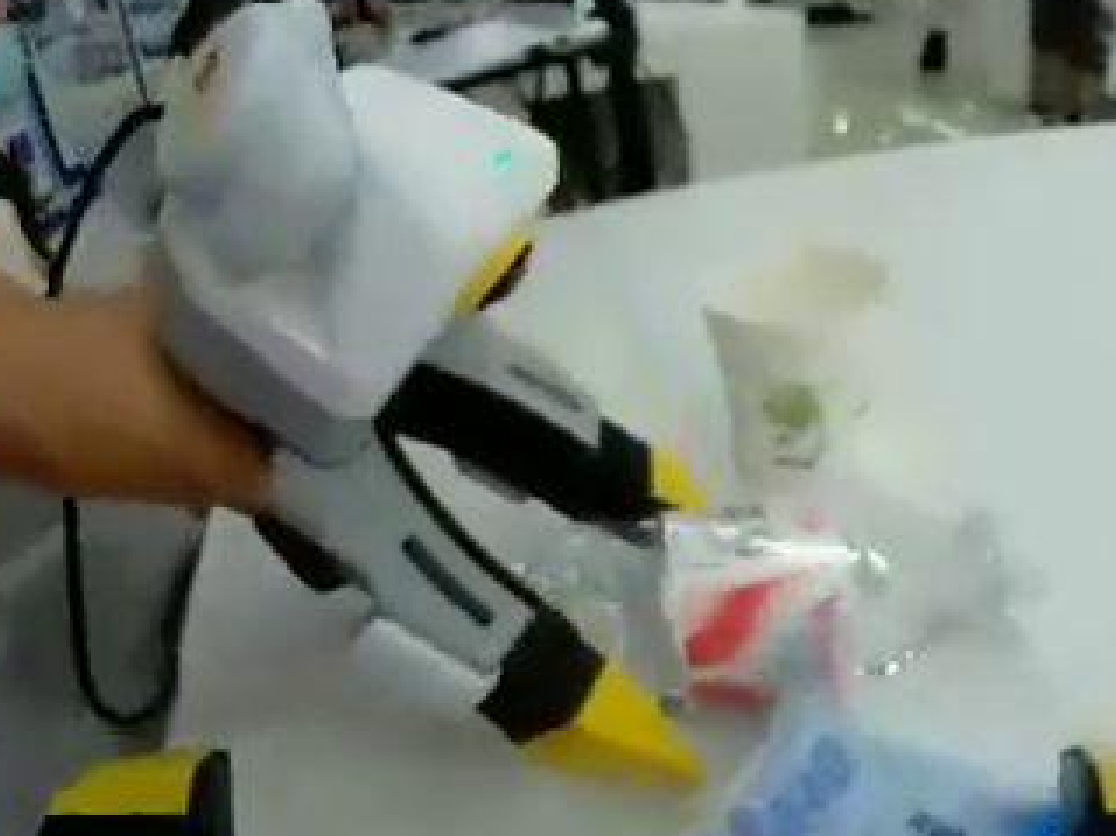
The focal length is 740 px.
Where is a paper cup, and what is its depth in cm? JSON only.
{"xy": [799, 390], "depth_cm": 25.7}
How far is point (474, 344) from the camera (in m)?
0.204
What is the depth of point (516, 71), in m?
0.596
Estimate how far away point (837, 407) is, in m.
0.263
